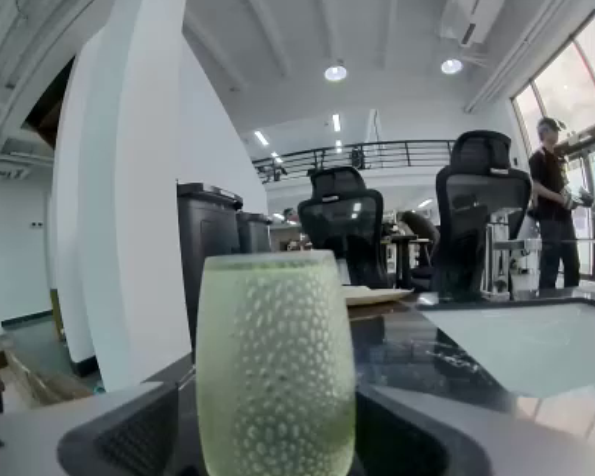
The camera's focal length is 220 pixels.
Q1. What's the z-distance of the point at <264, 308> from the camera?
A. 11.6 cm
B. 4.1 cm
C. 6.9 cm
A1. C

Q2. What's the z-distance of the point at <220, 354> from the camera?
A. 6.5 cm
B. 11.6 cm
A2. A

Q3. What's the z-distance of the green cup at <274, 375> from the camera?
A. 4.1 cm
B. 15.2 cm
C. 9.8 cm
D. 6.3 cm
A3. D

